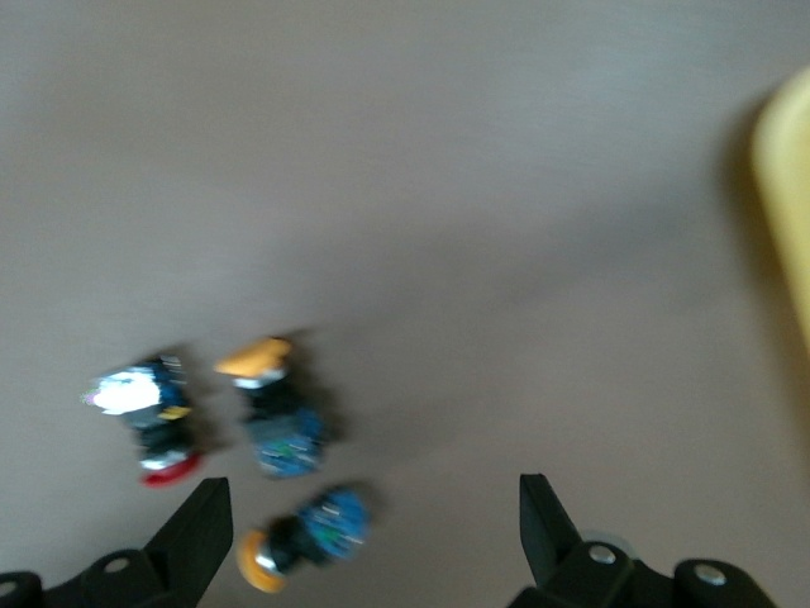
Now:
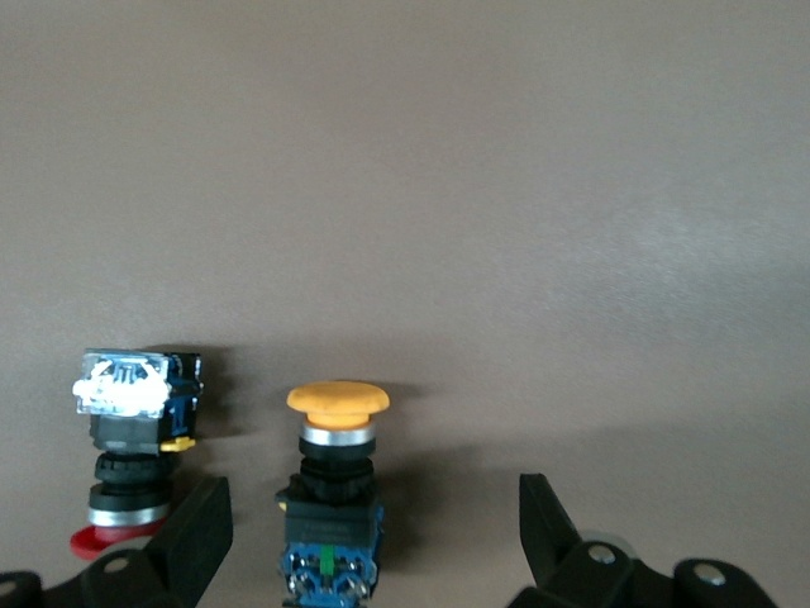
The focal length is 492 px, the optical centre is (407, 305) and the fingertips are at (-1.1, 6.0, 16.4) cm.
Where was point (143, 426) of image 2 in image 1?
[152, 410]
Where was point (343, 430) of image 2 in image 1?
[266, 375]
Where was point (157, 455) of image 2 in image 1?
[170, 423]
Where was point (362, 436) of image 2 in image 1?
[279, 374]
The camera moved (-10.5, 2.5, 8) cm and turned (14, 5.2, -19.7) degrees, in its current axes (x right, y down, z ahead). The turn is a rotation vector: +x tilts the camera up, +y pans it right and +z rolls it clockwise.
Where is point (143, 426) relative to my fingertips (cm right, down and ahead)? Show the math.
Match in image 1: (152, 410)
Lens distortion: small
With the camera's turn undone = (152, 410) rotated by (-14, -5.2, 19.7) degrees = (28, 437)
Parallax in x = 28 - 143 = -115 px
Pixels from centre = 28 - 407 = -379 px
Depth = (focal length * move right - pixels from centre * move ahead) / parallax = (492 * (-10.5) - (-379) * 8) / (-115) = (-5166 - (-3032)) / (-115) = -2134 / (-115) = 18.6 cm
Right of the camera = (x - centre x) * depth / focal length = (143 - 407) * 18.6 / 492 = -10.0 cm
Down from the camera = (y - centre y) * depth / focal length = (426 - 305) * 18.6 / 492 = 4.6 cm
From the fingertips = (right, down, depth) - fingertips = (-10.0, 4.6, 18.6) - (-1.1, 6.0, 16.4) = (-8.9, -1.4, 2.2) cm
If I closed now, would that point be between the fingertips? no
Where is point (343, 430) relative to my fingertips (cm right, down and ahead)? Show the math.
Match in image 1: (266, 375)
Lens distortion: small
With the camera's turn undone = (266, 375) rotated by (-14, -5.2, 19.7) degrees = (169, 441)
Parallax in x = 169 - 343 = -174 px
Pixels from centre = 169 - 407 = -238 px
Depth = (focal length * move right - pixels from centre * move ahead) / parallax = (492 * (-10.5) - (-238) * 8) / (-174) = (-5166 - (-1904)) / (-174) = -3262 / (-174) = 18.7 cm
Right of the camera = (x - centre x) * depth / focal length = (343 - 407) * 18.7 / 492 = -2.4 cm
Down from the camera = (y - centre y) * depth / focal length = (430 - 305) * 18.7 / 492 = 4.8 cm
From the fingertips = (right, down, depth) - fingertips = (-2.4, 4.8, 18.7) - (-1.1, 6.0, 16.4) = (-1.3, -1.2, 2.3) cm
If I closed now, would that point be between the fingertips? no
